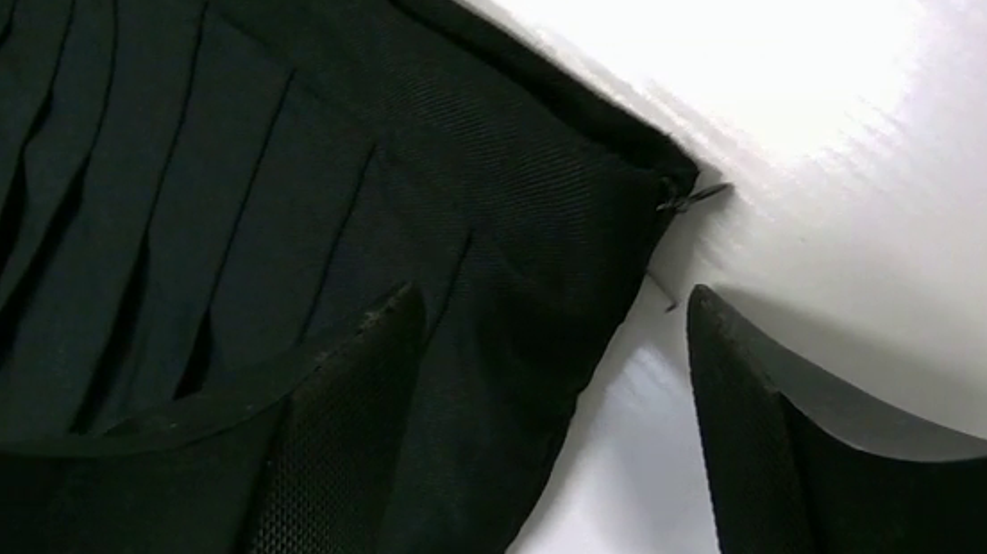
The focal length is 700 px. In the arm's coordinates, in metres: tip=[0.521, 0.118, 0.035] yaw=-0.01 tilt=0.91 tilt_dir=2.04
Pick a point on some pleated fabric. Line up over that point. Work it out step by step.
Pleated fabric: pixel (256, 133)
Going straight down, the gripper lands at: (562, 296)
Offset right in the image: about -0.115 m
Offset up in the image: about 0.035 m
Image right, in the arm's axes = (cos(yaw), sin(yaw)) = (cos(-0.01), sin(-0.01)) = (1.000, -0.010)
Image up, in the arm's axes = (-sin(yaw), cos(yaw)) = (0.010, 1.000)
Move = offset right * image right + offset up * image up = -0.115 * (1.000, -0.010) + 0.035 * (0.010, 1.000) = (-0.115, 0.036) m
Target = tip + move = (0.521, 0.118) + (-0.115, 0.036) = (0.406, 0.154) m
Distance to move = sqrt((-0.115)^2 + 0.036^2) = 0.121 m
Lined up already (within 0.02 m)? 0.121 >= 0.02, so no
